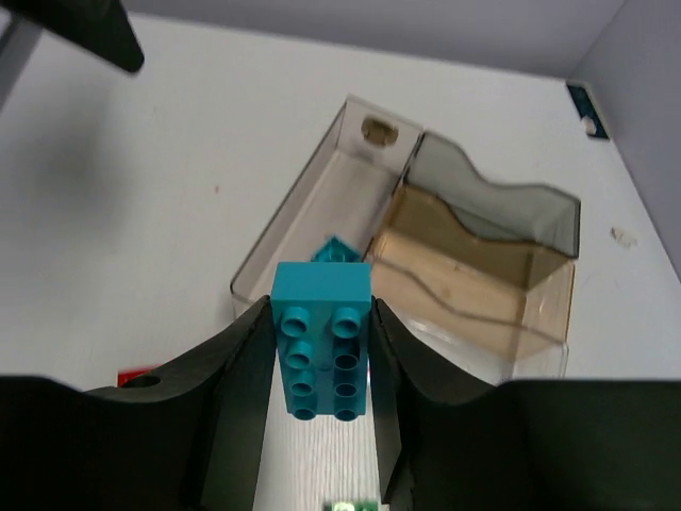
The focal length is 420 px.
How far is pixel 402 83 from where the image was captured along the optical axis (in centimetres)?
52.5

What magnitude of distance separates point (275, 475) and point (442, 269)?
8.92 inches

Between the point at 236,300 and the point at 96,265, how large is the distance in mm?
131

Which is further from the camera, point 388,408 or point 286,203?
point 286,203

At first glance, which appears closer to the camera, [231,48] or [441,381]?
[441,381]

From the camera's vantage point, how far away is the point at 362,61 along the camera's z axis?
0.532 metres

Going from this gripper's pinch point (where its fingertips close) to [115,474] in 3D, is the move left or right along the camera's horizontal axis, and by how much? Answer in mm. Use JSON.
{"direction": "left", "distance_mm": 20}

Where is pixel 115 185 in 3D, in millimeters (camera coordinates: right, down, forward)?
(-204, -69, 375)

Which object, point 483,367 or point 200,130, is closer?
point 483,367

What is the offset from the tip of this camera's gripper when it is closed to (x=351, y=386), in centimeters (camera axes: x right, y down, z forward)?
(1.0, 2.9, 0.2)

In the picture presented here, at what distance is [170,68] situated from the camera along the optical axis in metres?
0.461

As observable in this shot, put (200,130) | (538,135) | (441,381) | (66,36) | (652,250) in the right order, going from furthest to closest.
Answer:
1. (538,135)
2. (652,250)
3. (200,130)
4. (66,36)
5. (441,381)

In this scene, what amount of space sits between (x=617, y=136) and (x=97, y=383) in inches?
25.51

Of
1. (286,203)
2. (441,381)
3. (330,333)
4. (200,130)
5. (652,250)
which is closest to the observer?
(441,381)

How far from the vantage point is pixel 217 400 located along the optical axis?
7.5 cm

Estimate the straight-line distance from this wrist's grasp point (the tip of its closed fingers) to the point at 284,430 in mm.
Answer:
190

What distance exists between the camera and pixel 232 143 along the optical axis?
425 mm

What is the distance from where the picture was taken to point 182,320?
12.87 inches

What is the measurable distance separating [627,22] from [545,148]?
21.4cm

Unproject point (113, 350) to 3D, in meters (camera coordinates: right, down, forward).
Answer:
(-0.169, 0.066, 0.307)

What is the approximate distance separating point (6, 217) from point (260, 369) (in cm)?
34.8

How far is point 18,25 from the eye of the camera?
0.448 m

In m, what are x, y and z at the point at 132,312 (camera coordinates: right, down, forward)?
(-0.162, 0.039, 0.323)

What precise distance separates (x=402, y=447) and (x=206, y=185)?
369mm

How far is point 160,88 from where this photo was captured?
0.443 meters

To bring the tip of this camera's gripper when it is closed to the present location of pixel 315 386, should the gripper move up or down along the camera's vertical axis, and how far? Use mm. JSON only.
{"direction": "down", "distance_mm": 29}

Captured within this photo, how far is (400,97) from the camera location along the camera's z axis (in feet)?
1.677
